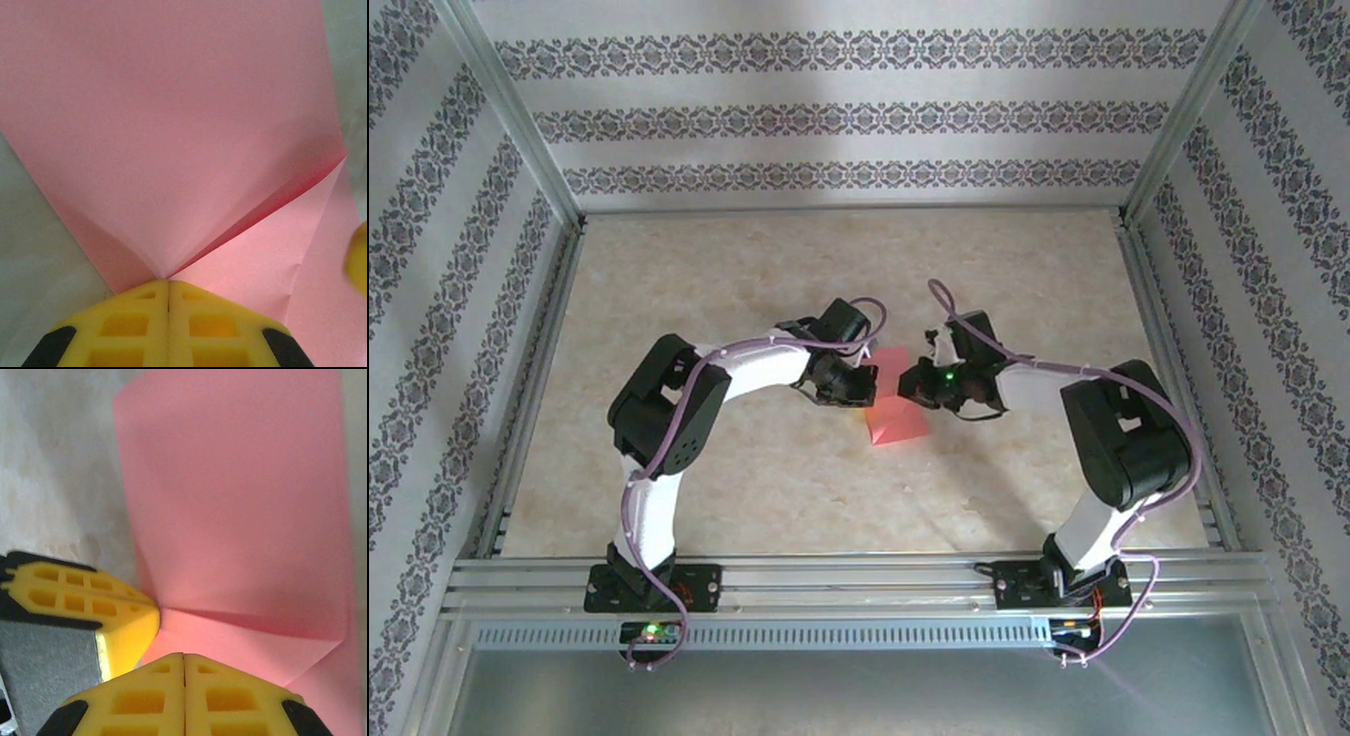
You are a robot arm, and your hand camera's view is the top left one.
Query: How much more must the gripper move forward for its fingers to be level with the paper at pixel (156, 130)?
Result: 0.8 cm
